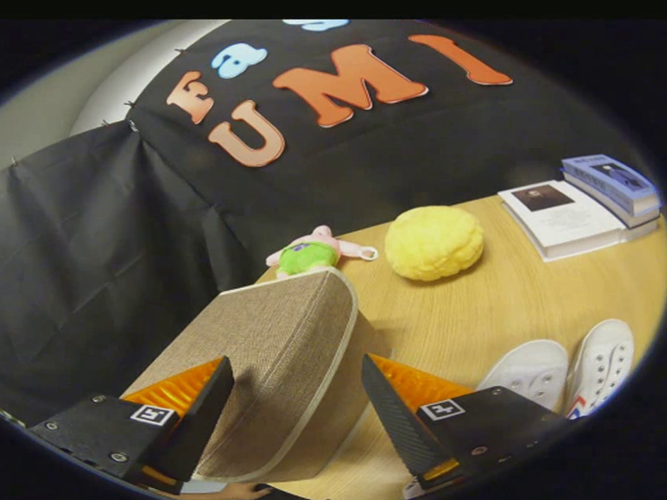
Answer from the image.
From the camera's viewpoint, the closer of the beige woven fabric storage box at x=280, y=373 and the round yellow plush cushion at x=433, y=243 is the beige woven fabric storage box.
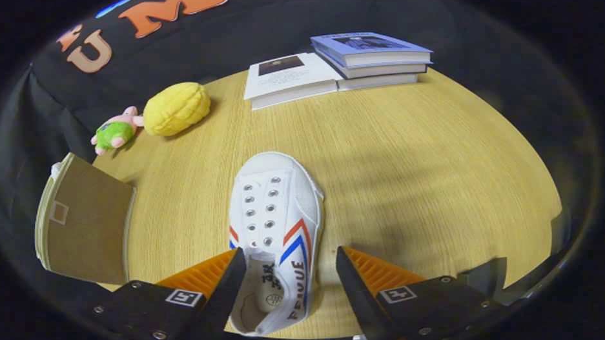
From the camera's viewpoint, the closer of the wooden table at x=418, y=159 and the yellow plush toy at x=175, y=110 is the wooden table.
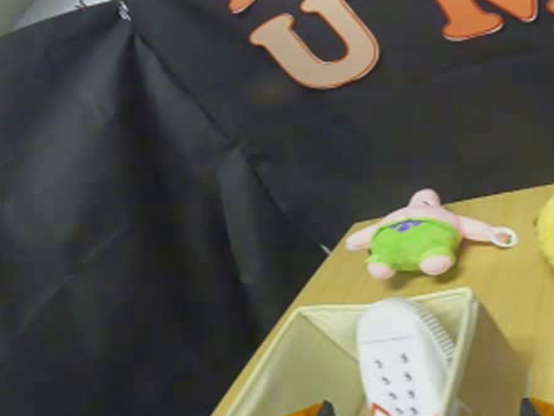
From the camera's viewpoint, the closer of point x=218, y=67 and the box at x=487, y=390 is the box at x=487, y=390.
